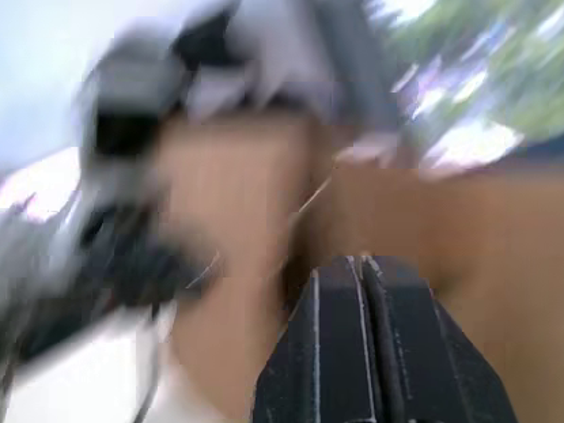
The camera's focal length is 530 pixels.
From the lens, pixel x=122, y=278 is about 0.241 m away.
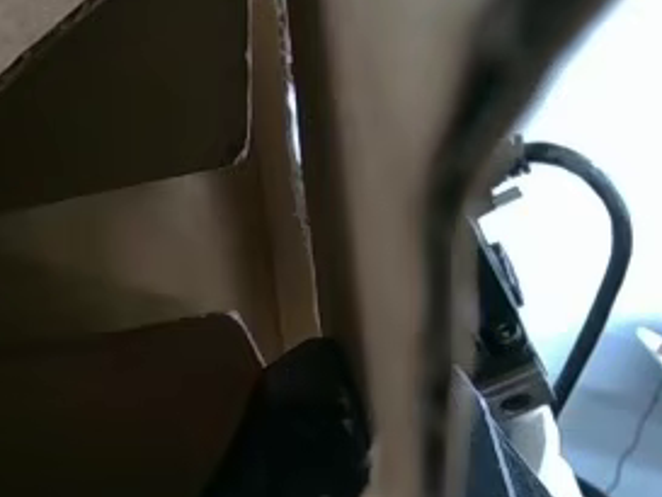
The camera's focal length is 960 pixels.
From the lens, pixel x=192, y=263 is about 0.139 m away.
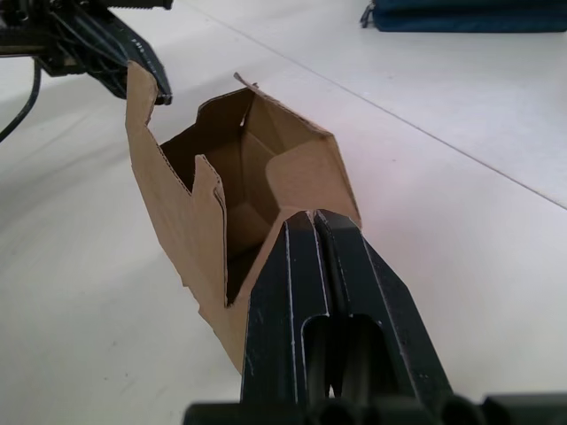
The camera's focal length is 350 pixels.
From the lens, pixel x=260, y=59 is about 0.382 m away.
